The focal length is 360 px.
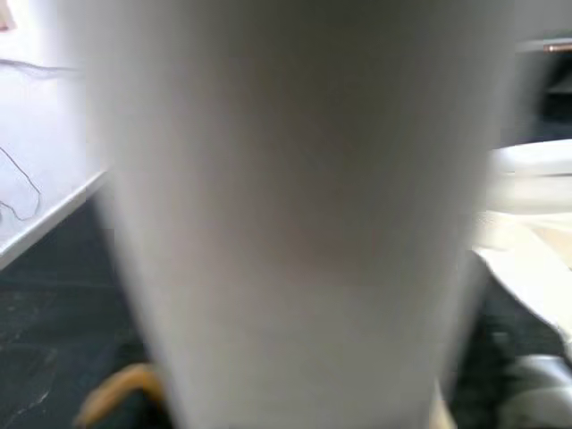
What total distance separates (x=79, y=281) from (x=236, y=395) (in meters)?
0.284

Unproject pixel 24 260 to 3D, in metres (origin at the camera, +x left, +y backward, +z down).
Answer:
(0.239, -0.330, 0.046)

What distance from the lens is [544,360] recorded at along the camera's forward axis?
0.187 ft

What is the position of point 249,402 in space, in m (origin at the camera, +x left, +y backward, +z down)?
(0.006, -0.063, 0.033)

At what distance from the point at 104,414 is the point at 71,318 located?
24.6cm

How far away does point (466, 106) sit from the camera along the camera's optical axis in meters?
0.040

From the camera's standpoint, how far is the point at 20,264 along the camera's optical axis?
0.324 m

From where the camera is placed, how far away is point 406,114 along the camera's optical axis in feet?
0.130

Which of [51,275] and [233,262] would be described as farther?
[51,275]

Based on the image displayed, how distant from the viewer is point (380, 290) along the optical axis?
0.162 ft

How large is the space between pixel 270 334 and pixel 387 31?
0.135ft

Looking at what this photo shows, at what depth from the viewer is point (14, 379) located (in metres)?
0.219

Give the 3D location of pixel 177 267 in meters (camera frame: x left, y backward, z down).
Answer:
(0.015, -0.049, 0.008)

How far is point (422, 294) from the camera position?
5.2cm

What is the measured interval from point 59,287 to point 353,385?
0.998ft

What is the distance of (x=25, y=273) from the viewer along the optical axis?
12.25 inches

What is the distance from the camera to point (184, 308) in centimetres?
5.6

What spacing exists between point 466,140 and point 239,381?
0.050 metres

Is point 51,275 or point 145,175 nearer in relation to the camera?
point 145,175

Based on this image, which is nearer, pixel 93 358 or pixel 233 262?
pixel 233 262
